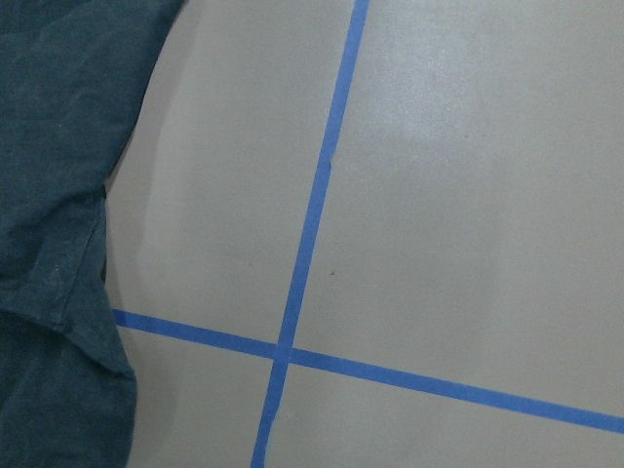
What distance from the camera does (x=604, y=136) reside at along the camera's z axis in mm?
306

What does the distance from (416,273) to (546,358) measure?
0.099m

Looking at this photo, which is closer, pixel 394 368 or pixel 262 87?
pixel 394 368

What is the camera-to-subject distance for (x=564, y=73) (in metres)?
0.312

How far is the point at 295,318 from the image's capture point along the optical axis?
295mm

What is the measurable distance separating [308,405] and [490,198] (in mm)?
181

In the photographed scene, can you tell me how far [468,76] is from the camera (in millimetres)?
312

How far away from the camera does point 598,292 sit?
0.295 metres

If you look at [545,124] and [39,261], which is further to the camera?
[545,124]

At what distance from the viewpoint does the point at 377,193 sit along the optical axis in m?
0.304

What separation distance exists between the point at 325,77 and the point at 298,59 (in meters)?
0.022

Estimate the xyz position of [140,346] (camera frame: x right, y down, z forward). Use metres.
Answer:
(-0.113, 0.075, 0.296)

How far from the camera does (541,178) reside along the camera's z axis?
0.996 ft

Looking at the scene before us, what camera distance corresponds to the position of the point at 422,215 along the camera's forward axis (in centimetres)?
30.2

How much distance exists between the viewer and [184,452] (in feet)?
0.943

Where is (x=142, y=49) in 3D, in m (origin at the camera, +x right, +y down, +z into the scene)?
(-0.118, -0.127, 0.311)

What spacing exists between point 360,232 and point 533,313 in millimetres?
124

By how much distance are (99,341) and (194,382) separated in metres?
0.064

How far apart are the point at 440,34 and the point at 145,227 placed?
24.4 cm

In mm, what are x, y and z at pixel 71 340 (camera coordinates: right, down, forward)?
(-146, 65, 272)
